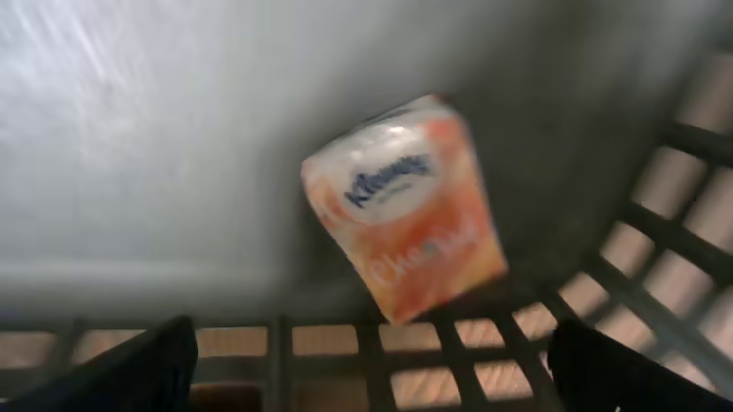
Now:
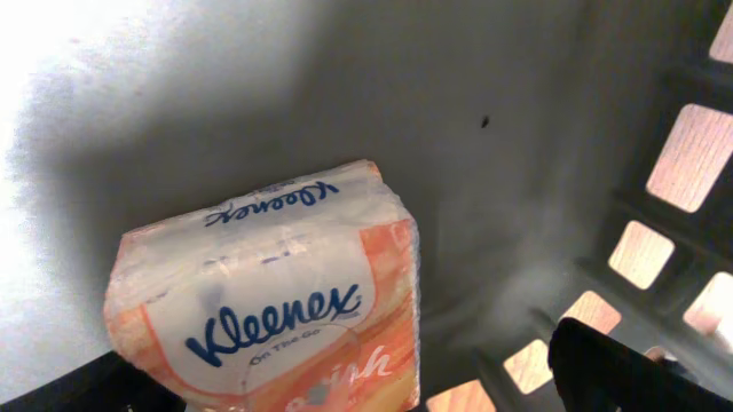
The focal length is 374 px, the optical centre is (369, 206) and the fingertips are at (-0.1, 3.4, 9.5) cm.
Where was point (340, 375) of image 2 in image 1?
[443, 239]
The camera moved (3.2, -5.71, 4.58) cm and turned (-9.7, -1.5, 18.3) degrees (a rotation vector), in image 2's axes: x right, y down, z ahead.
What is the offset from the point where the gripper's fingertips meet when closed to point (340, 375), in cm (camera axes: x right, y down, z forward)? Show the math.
Same point in image 1: (443, 239)
Lens distortion: small
With the camera's turn undone = (443, 239) rotated by (9.7, 1.5, -18.3) degrees = (450, 150)
Disparity in y = 150 - 375 = -225 px
Pixels from centre = 150 - 206 = -56 px
Depth = (focal length * move down - pixels from centre * move ahead) / disparity = (374 * (-5.71) - (-56) * 4.58) / (-225) = (-2135.54 - (-256.48)) / (-225) = -1879.06 / (-225) = 8.4 cm
Right of the camera = (x - centre x) * depth / focal length = (340 - 369) * 8.4 / 374 = -0.7 cm
Down from the camera = (y - centre y) * depth / focal length = (375 - 206) * 8.4 / 374 = 3.8 cm
Offset = (right, down, depth) - fingertips = (-0.7, 3.8, 8.4) - (-0.1, 3.4, 9.5) = (-0.6, 0.4, -1.1) cm
Would the fingertips close on that exact spot? yes
